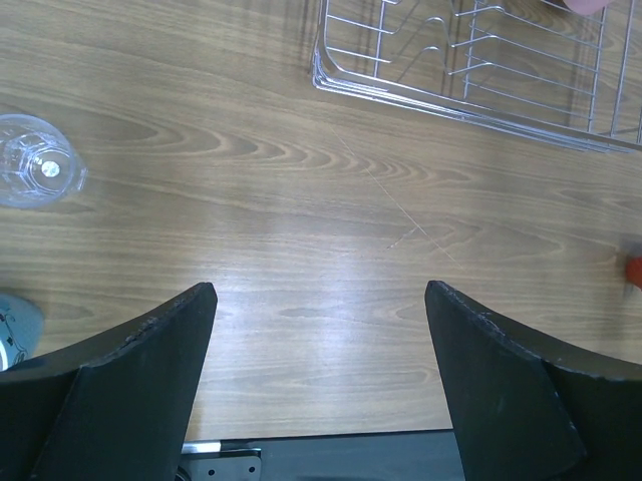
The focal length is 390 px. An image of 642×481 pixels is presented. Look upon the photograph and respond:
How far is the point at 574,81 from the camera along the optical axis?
508mm

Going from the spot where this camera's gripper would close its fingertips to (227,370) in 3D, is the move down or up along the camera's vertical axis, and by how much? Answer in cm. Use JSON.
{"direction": "down", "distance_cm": 11.0}

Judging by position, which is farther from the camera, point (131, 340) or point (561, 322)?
point (561, 322)

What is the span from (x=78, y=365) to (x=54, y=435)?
14mm

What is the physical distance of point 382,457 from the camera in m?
0.454

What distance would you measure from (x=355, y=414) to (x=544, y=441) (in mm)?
402

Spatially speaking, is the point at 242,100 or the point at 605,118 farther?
the point at 605,118

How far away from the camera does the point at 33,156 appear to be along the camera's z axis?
0.326 metres

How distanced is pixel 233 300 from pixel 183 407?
0.277 metres

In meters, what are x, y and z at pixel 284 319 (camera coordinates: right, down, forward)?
(-0.042, 0.079, 0.408)

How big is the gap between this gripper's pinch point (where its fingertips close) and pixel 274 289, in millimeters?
259

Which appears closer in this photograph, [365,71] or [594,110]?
[365,71]

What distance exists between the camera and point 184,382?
118 mm

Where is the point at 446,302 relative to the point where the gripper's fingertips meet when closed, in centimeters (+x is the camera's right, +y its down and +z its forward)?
(4.1, 0.1, -2.3)

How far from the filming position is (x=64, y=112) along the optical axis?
0.334 meters

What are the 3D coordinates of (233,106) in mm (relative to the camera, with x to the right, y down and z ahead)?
(-88, -132, 377)

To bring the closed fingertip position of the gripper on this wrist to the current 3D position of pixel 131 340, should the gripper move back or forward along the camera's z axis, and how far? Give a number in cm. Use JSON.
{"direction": "back", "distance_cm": 5.9}

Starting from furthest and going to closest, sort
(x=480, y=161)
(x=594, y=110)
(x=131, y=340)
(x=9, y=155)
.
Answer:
(x=594, y=110), (x=480, y=161), (x=9, y=155), (x=131, y=340)

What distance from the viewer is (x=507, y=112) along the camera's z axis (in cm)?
48.1

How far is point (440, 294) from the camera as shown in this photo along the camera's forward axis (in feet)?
0.436

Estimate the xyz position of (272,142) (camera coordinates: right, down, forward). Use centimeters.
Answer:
(-5.2, -10.1, 39.1)

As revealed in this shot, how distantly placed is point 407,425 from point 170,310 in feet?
1.409

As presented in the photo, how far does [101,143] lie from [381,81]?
10.80 inches

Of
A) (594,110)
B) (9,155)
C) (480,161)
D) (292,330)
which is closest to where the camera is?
(9,155)

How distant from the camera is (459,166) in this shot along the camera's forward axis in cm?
46.2

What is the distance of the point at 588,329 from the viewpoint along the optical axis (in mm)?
548

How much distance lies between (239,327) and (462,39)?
0.408 meters
